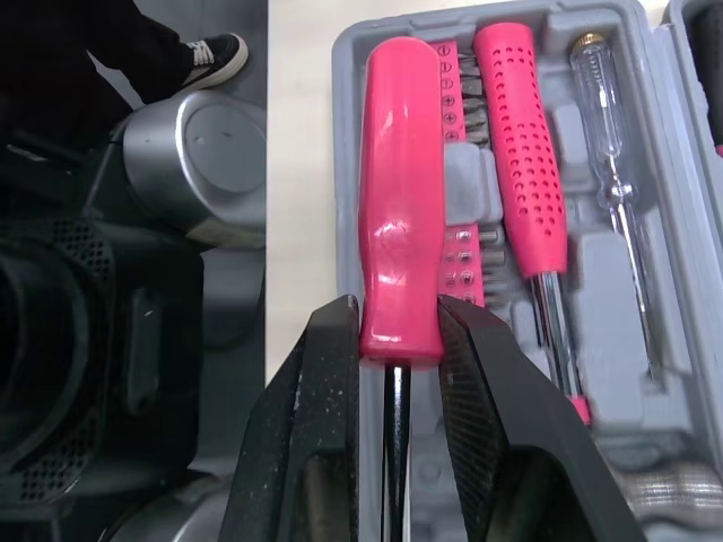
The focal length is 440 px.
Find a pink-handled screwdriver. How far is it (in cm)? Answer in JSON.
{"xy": [531, 186], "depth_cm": 15.4}
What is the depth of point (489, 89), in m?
0.169
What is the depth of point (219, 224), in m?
0.272
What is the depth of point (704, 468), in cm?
13.1
